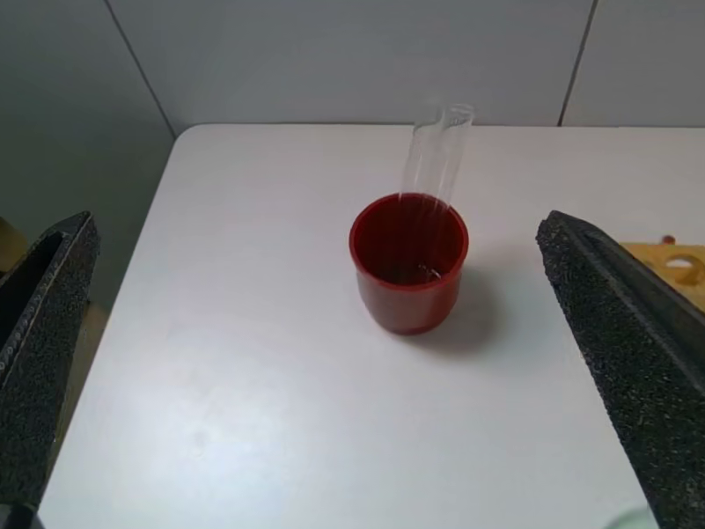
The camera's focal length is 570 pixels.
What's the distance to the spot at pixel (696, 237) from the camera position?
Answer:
roughly 496 millimeters
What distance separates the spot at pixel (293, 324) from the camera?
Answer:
roughly 485 millimeters
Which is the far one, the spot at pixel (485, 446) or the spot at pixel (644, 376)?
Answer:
the spot at pixel (485, 446)
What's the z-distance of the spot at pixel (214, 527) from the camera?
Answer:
roughly 407 millimeters
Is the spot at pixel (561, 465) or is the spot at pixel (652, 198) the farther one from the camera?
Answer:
the spot at pixel (652, 198)
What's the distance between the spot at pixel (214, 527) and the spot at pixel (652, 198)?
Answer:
roughly 446 millimeters
